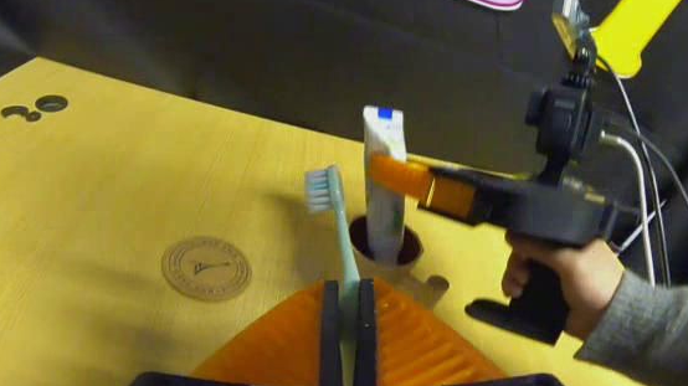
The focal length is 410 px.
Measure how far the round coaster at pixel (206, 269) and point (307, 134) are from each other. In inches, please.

Around 14.1 inches, point to point.

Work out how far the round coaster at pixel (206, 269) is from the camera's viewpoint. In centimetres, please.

Roughly 39.3 centimetres from the viewpoint.

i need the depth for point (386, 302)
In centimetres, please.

13.3 centimetres or so.

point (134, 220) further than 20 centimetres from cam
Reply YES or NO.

YES

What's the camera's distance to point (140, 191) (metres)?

Looks like 0.444 metres.

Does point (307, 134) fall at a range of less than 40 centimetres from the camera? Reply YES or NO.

NO

